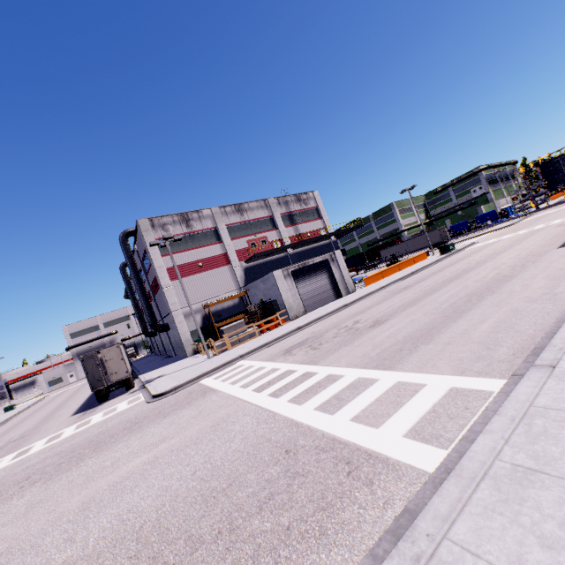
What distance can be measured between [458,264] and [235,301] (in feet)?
72.8

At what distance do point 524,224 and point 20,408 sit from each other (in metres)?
82.2

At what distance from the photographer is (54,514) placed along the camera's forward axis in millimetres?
7141

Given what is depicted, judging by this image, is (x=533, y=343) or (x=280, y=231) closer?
(x=533, y=343)

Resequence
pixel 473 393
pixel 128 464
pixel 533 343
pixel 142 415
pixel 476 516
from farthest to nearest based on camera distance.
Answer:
pixel 142 415
pixel 128 464
pixel 533 343
pixel 473 393
pixel 476 516

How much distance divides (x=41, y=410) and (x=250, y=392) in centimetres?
3689

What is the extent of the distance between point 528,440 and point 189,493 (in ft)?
19.8

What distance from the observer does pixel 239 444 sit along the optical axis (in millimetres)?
7102

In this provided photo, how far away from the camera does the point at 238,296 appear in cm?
3044

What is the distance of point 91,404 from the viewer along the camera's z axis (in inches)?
919

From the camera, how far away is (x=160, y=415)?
12.4 meters

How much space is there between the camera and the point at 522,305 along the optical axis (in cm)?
924

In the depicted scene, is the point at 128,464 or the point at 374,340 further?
the point at 374,340

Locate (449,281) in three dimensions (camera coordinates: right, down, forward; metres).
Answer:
(10.61, -0.08, 17.92)

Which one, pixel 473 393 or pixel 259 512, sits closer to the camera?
pixel 259 512

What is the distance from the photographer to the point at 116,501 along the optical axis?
6.60m

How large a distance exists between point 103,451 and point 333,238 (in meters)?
36.2

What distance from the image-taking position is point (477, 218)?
62906 mm

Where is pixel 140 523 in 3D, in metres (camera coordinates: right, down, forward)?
(-2.75, 4.66, 5.48)

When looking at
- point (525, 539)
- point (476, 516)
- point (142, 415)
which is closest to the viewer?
point (525, 539)

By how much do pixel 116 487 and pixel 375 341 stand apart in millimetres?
9434

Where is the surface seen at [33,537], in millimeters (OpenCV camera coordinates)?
(-5653, 5793, 6426)

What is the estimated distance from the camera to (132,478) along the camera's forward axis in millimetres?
7434
